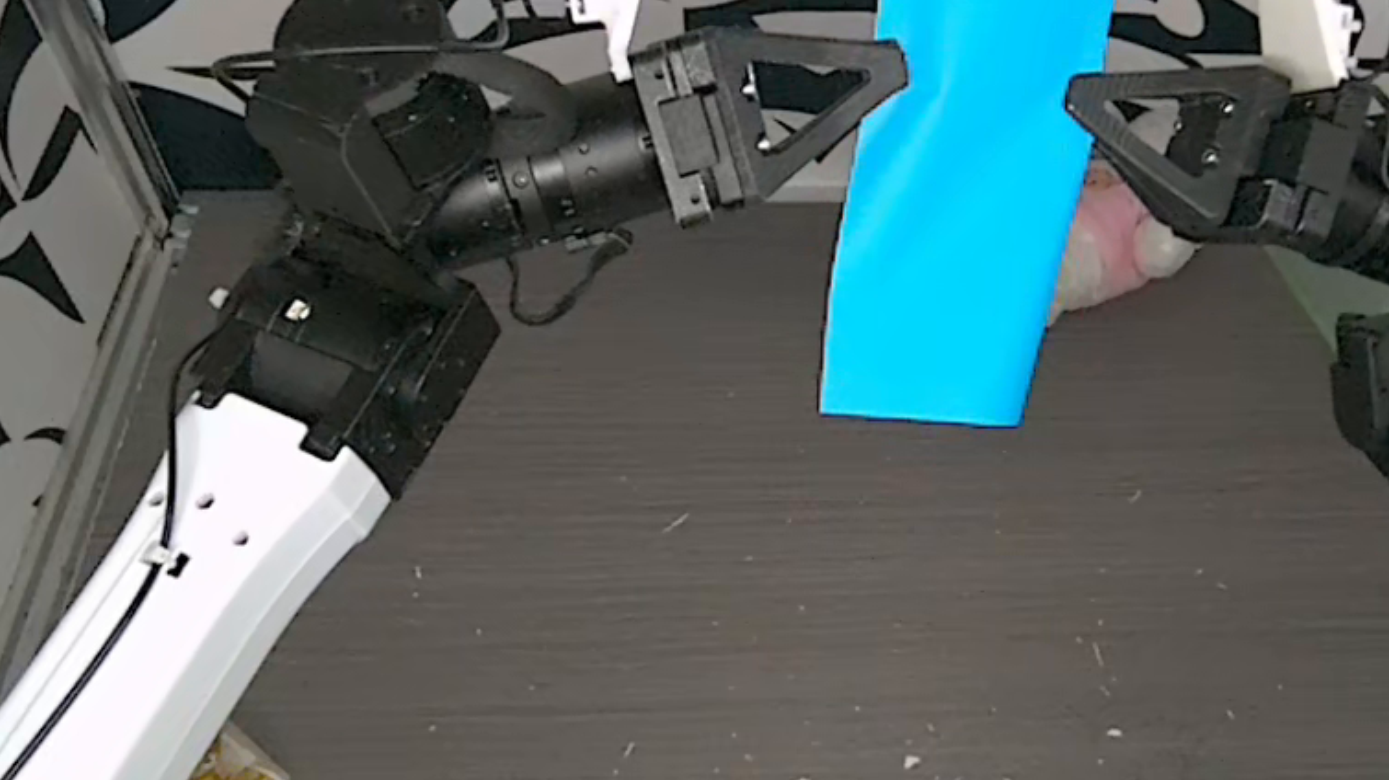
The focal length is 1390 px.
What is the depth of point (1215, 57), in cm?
116.1
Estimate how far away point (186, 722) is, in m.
0.425
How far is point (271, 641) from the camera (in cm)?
47.3
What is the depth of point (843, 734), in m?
0.920
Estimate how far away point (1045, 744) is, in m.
0.919
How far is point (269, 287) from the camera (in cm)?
49.6
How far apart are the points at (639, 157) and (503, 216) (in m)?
0.054
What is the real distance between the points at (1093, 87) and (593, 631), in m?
0.569
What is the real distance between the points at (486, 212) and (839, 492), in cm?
57.3
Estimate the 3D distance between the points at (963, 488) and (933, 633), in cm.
11.8
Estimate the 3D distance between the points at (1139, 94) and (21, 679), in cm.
45.1
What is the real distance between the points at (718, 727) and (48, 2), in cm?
75.0
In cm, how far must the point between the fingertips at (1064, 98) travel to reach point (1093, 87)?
1.2
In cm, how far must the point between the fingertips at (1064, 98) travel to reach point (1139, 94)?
3.0
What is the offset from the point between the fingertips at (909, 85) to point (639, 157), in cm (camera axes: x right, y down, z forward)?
-10.2, 3.1, -2.9
